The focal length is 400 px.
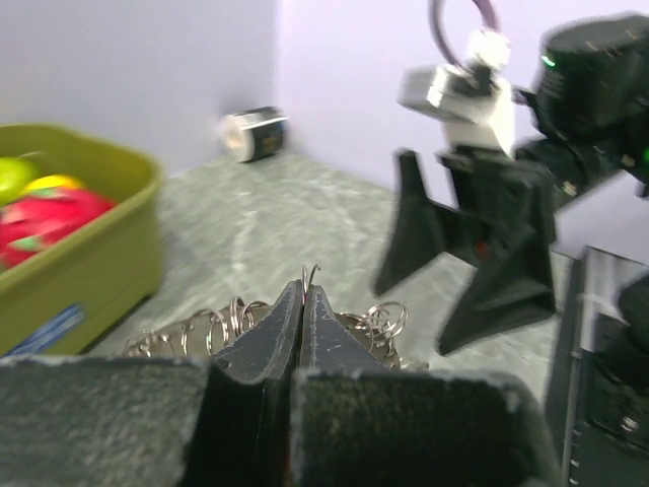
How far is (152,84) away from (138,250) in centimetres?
35.2

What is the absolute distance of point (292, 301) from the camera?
4.75 inches

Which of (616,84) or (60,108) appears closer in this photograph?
(616,84)

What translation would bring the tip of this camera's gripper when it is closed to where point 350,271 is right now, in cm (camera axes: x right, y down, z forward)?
(4.7, 2.1, 45.8)

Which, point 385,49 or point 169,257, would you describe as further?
point 385,49

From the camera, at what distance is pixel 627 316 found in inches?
17.48

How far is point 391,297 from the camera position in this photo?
572 millimetres

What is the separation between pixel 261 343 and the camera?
0.293ft

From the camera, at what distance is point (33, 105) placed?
1.737ft

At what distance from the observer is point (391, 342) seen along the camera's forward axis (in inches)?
19.30

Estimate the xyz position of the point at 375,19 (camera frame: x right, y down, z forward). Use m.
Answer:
(0.096, -0.412, 0.717)

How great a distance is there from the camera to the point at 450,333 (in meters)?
0.249

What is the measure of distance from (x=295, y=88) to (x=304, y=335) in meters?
0.863

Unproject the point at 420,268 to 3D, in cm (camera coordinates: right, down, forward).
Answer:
(8.4, 1.9, 34.5)

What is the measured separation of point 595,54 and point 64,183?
541mm

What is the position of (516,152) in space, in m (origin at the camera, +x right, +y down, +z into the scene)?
(0.140, -0.068, 0.286)

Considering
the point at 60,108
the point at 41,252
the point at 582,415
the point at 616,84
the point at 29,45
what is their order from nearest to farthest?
the point at 616,84, the point at 41,252, the point at 582,415, the point at 29,45, the point at 60,108

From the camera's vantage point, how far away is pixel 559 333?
55.0 cm

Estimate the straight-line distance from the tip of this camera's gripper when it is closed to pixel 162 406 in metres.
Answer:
0.118

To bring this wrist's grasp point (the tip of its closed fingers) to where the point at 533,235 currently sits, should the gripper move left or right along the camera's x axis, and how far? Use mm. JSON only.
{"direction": "right", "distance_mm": 130}

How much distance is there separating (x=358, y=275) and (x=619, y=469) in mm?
368

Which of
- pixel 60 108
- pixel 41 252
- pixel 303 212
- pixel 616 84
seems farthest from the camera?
pixel 303 212

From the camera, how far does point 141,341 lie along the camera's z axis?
46.5 cm

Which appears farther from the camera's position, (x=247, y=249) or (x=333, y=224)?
(x=333, y=224)

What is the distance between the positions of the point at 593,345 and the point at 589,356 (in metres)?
0.025

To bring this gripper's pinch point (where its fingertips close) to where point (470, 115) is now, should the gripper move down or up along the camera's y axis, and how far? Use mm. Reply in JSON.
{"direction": "up", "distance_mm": 100}

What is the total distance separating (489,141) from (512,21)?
19.34 inches
